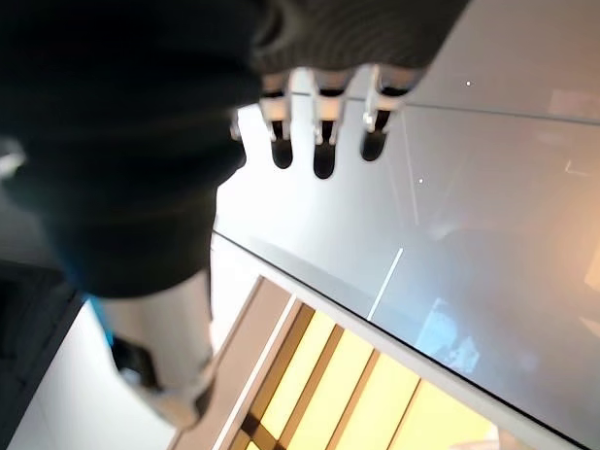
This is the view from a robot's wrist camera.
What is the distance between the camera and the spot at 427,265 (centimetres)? 49.4 centimetres
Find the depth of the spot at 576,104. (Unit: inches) 15.2 inches
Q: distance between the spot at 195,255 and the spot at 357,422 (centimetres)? 121.8 centimetres
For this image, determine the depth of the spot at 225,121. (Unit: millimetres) 59 millimetres
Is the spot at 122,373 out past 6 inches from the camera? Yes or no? no
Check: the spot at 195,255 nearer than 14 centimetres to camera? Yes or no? yes
